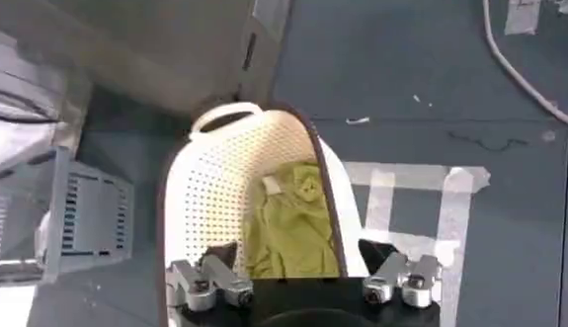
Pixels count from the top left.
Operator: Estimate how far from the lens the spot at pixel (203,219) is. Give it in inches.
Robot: The camera is separated from the spot at pixel (203,219) by 22 inches.
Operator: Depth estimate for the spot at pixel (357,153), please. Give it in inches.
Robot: The spot at pixel (357,153) lies at roughly 22 inches from the camera.
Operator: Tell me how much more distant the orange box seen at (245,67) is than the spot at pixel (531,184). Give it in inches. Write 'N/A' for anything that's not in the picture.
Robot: N/A
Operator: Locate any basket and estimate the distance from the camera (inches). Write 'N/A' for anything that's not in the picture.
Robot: (215,187), 22 inches
